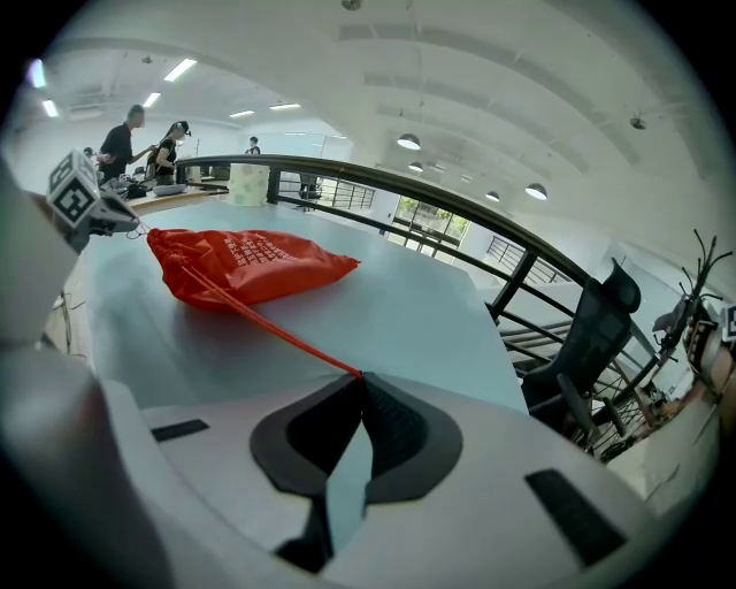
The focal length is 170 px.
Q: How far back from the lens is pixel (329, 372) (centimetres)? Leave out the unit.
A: 17.2
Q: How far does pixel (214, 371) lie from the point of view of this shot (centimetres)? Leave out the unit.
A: 12.8
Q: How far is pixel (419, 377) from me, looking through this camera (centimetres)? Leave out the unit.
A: 19.2
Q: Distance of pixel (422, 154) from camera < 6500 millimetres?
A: Yep.
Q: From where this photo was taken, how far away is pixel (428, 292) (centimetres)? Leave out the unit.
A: 38.7
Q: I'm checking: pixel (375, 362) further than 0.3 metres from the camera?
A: Nope.
